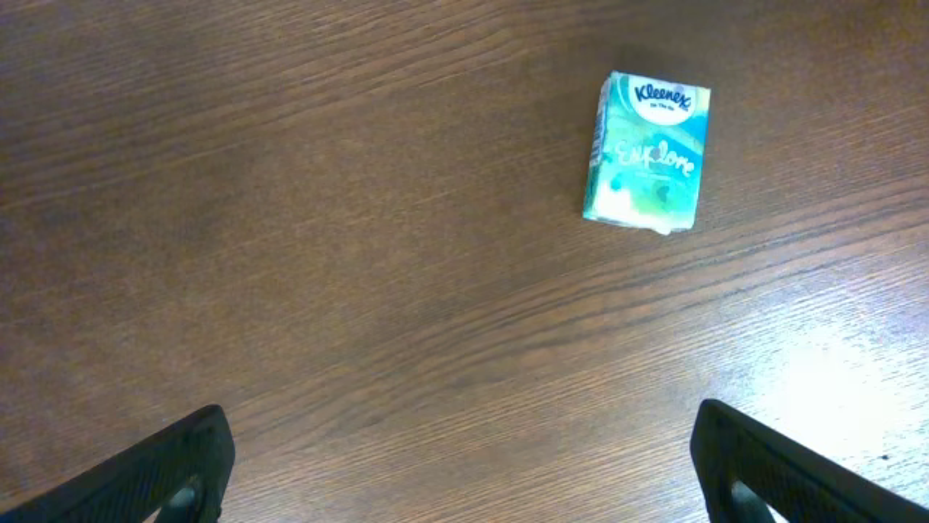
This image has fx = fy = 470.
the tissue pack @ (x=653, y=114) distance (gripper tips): 20.6 cm.
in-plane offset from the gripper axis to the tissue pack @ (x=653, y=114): 9.7 cm to the right / 3.5 cm up.
